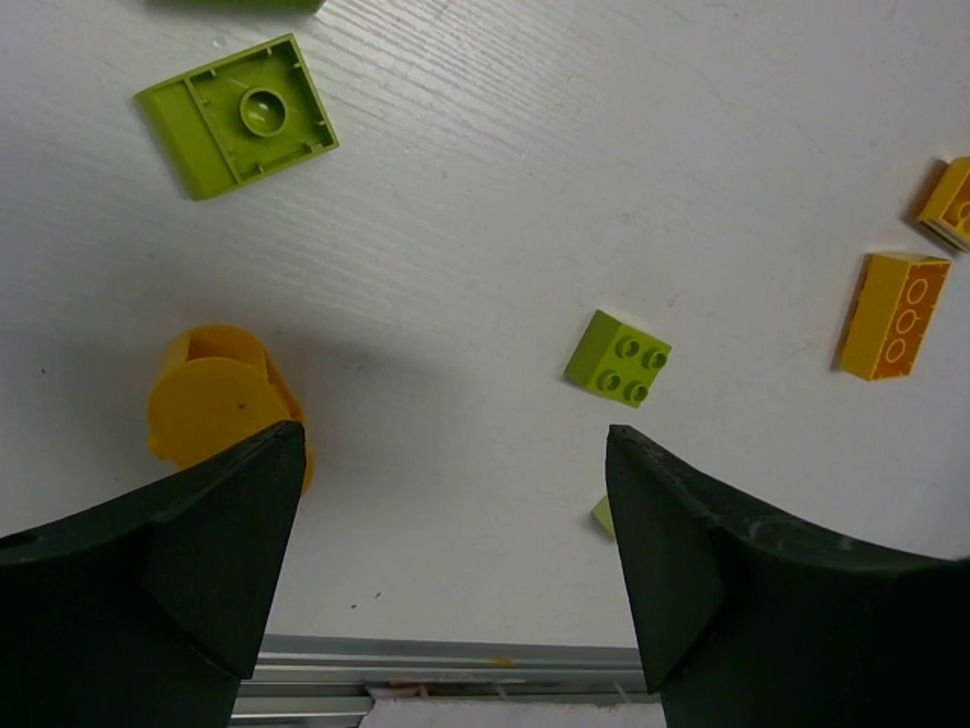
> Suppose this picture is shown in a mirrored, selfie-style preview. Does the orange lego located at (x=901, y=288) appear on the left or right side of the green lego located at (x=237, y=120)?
left
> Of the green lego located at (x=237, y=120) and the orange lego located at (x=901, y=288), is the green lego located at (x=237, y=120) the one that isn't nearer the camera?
no
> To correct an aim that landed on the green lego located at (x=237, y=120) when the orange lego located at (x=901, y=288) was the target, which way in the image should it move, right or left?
right
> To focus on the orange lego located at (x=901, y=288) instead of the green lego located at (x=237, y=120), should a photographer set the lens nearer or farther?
farther
